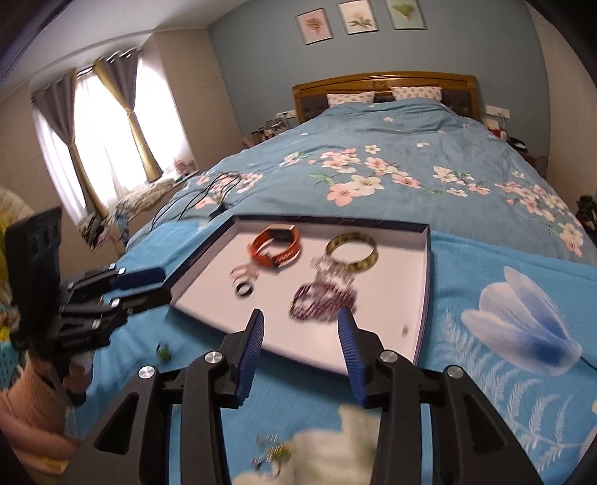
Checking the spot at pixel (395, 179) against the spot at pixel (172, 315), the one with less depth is the spot at pixel (172, 315).
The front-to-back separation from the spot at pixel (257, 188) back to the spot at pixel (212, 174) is 18in.
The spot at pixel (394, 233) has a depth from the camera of 10in.
